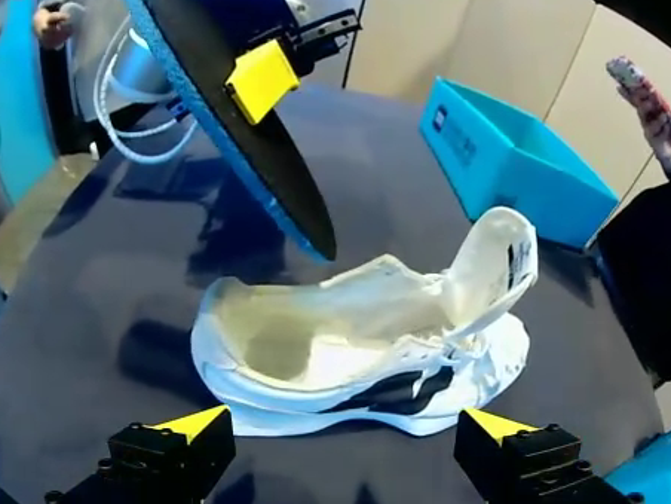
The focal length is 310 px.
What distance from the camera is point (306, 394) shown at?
0.526ft

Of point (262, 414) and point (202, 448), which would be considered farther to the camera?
point (262, 414)

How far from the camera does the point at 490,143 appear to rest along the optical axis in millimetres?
411

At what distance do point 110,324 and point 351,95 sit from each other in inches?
31.12

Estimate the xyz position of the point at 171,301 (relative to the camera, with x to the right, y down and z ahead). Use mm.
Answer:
(-161, 43, 273)

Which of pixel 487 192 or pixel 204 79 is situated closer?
pixel 204 79

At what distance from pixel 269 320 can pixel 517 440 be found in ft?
0.592

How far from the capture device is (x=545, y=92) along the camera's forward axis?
5.437ft

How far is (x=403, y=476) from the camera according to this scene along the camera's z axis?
19.5 cm

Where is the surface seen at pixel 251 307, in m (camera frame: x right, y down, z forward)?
(-0.054, 0.034, 0.194)

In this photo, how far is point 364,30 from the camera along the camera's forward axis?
1.407 meters

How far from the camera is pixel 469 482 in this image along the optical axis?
193 millimetres

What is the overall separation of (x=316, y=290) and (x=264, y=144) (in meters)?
0.113

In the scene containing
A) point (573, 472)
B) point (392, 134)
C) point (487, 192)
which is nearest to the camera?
point (573, 472)

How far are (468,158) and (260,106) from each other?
450 mm

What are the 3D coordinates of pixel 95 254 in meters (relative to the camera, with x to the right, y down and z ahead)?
(-0.286, -0.009, 0.294)

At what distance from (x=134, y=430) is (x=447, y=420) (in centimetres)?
23.0

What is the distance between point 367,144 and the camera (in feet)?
1.885

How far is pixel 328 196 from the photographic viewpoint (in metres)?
0.429

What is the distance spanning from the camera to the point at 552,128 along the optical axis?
1.767 metres

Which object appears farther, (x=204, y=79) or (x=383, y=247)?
(x=383, y=247)

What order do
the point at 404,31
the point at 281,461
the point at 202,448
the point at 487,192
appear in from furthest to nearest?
the point at 404,31 → the point at 487,192 → the point at 281,461 → the point at 202,448

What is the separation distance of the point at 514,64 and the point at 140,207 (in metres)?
2.247
